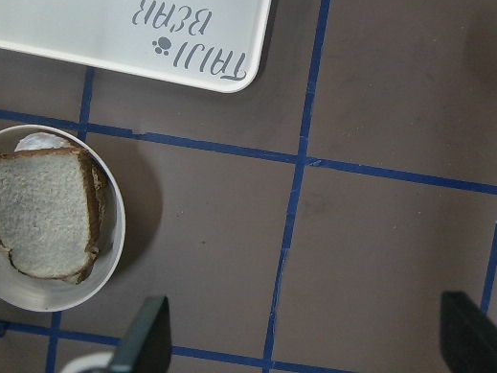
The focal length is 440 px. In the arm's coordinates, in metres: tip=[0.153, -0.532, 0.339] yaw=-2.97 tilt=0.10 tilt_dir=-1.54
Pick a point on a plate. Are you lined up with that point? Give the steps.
Plate: at (40, 295)
Spot straight below the gripper: (277, 195)
Gap right in the picture ≈ -0.263 m
Gap up in the picture ≈ -0.107 m
Picture right, in the arm's axes = (cos(yaw), sin(yaw)) = (cos(-2.97), sin(-2.97)) = (-0.985, -0.171)
Picture up, in the arm's axes = (-sin(yaw), cos(yaw)) = (0.171, -0.985)
Move = gap right × picture right + gap up × picture up = -0.263 × (-0.985, -0.171) + (-0.107) × (0.171, -0.985) = (0.241, 0.150) m
New position = tip + move = (0.153, -0.532) + (0.241, 0.150) = (0.394, -0.382) m
Length of the move = √(0.241² + 0.150²) = 0.284 m
Lined up (within 0.02 m)? 0.284 ≥ 0.02, so no
